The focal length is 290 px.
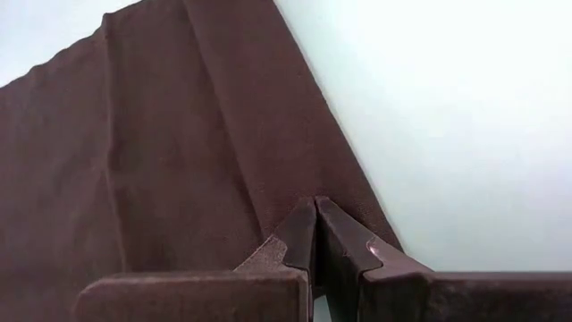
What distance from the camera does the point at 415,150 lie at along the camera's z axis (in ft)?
0.365

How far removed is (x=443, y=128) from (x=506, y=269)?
5.2 centimetres

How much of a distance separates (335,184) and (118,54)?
0.161 metres

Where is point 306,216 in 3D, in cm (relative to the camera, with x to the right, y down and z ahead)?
(0.5, 1.6, 8.9)

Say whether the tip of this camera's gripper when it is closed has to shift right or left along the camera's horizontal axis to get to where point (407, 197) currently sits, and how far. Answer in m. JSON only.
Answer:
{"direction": "right", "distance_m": 0.034}

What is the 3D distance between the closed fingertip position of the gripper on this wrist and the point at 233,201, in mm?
41

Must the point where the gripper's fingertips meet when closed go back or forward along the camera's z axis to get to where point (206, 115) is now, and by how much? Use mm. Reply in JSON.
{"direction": "forward", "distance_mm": 40}

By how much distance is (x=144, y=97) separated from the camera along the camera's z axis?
0.547 feet

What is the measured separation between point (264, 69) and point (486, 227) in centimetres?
11.3

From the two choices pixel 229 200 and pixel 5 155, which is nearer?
pixel 229 200

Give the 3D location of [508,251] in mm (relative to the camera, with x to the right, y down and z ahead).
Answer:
(72, 29, 94)

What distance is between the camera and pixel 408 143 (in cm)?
11.3

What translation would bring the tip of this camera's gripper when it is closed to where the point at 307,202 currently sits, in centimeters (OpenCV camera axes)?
(-0.4, -0.5, -0.8)

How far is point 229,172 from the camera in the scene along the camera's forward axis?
0.449ft

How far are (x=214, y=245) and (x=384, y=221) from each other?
7.3 cm

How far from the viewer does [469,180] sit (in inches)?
4.05

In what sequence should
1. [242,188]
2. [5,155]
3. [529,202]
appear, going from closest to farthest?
[529,202] < [242,188] < [5,155]

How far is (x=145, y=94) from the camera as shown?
0.167m

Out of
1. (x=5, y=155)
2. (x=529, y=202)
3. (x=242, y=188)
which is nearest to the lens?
(x=529, y=202)

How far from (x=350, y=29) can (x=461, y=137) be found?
0.227 ft

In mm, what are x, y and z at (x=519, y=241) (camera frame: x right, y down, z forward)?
(76, 26, 93)

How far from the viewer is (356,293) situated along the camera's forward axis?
0.062m

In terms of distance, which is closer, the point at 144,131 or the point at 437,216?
the point at 437,216

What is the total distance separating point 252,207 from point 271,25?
9.2 cm

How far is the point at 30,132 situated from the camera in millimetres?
193

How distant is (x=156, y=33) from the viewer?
175 millimetres

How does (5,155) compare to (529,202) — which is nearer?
(529,202)
